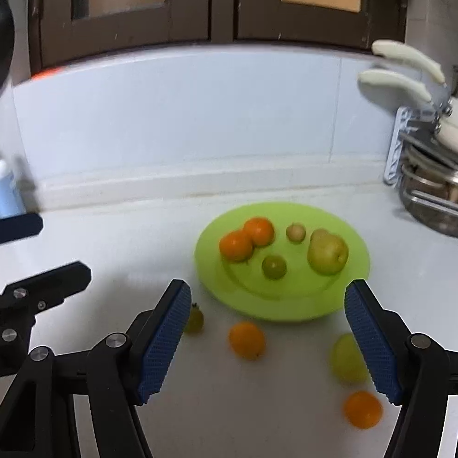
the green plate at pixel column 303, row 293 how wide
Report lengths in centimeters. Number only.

21.3

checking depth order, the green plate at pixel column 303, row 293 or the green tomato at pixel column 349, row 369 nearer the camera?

green tomato

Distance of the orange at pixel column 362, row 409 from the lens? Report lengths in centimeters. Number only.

17.5

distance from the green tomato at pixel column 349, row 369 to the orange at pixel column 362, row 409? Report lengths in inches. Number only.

1.5

